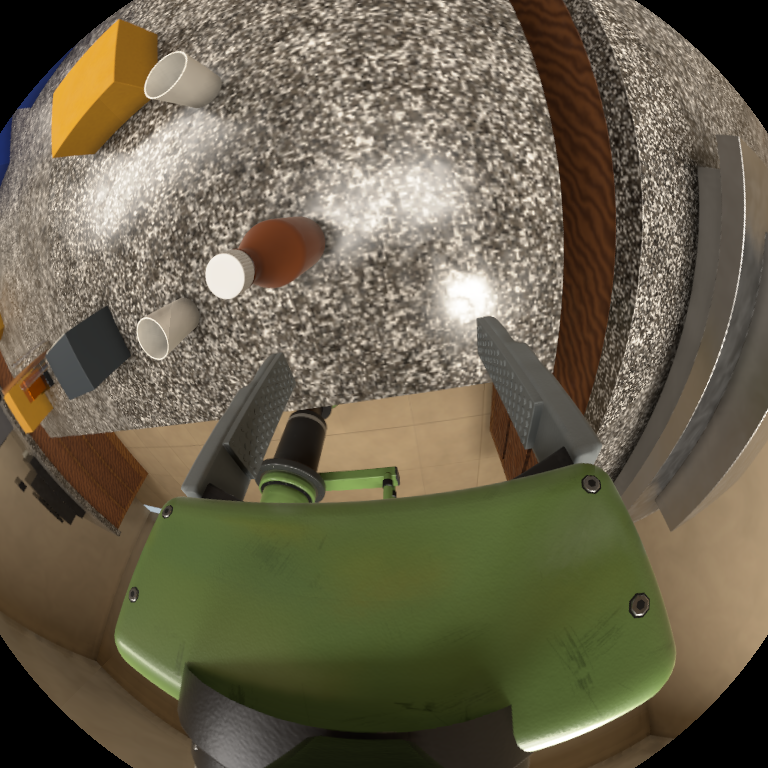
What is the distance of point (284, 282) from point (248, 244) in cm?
5.7

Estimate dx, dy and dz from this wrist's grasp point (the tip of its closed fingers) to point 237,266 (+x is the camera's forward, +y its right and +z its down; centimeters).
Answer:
(0.9, -9.5, -6.1)

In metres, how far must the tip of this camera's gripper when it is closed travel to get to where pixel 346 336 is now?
0.246

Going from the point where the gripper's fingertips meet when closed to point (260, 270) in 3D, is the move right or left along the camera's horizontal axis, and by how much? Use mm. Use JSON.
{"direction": "left", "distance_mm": 94}

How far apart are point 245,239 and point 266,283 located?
0.147ft

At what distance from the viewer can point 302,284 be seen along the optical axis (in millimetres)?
337

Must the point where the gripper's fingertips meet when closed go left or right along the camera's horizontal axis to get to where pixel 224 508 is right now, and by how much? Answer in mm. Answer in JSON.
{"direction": "left", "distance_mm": 33}

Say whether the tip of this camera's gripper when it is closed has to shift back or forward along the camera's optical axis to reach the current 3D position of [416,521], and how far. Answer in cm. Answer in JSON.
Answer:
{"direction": "back", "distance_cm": 10.3}

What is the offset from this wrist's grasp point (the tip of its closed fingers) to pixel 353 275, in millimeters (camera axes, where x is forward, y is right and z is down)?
(186, -36, -121)

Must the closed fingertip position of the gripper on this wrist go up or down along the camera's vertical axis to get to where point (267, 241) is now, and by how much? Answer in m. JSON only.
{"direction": "up", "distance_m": 0.099}

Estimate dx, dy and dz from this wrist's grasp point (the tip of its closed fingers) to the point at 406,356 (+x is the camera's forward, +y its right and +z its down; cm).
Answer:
(25.3, 3.5, -2.3)

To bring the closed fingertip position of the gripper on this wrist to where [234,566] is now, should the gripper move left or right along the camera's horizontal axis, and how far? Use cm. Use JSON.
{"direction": "left", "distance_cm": 2.5}

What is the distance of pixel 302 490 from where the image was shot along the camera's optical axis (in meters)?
0.529

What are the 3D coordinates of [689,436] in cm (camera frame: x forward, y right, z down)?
(32.0, 65.4, 11.2)

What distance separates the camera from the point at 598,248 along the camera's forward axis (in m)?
0.389

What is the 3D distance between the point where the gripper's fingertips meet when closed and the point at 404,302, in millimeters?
227

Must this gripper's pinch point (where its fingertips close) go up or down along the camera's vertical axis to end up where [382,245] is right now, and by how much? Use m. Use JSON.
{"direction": "up", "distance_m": 0.152}

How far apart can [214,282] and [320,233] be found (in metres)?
0.167

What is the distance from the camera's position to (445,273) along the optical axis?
1.071 feet

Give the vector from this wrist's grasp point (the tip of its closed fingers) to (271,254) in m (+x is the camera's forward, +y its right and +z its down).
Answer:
(0.049, -0.088, -0.087)
